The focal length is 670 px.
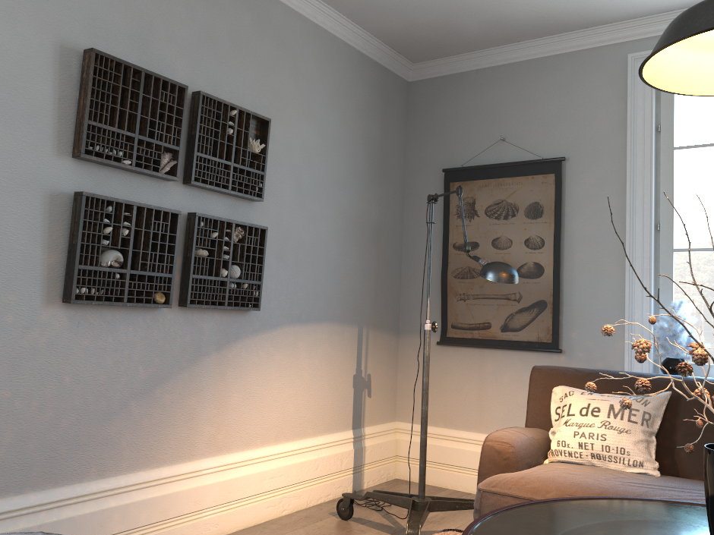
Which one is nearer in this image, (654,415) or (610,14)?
(654,415)

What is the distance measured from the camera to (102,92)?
2.55 metres

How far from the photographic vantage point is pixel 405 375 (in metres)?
4.43

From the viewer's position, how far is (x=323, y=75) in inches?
150

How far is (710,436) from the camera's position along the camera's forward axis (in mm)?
2852

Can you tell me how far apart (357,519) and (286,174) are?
5.96ft

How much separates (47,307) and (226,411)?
1044mm

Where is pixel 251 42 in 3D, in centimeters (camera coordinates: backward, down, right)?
(-332, -112, -52)

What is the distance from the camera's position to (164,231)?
9.20 ft

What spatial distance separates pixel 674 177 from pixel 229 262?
2418 mm

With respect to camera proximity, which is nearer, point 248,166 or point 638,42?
point 248,166

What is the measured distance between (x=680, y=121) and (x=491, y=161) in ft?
3.54

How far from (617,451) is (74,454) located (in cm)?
218

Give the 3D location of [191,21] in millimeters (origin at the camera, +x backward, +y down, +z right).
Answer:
(-2998, -1100, -742)

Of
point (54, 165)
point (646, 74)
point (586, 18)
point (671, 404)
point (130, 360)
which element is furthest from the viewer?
point (586, 18)

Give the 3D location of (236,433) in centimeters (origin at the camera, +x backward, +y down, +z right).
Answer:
(-322, 80, -58)

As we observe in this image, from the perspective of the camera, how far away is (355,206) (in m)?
4.07

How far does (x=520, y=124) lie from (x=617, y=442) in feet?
6.77

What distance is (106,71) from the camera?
2.56m

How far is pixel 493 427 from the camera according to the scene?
4.07 metres

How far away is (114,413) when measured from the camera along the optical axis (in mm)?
2661

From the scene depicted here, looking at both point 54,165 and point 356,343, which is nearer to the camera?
point 54,165

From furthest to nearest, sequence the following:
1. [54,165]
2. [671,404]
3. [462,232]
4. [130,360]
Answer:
[462,232]
[671,404]
[130,360]
[54,165]
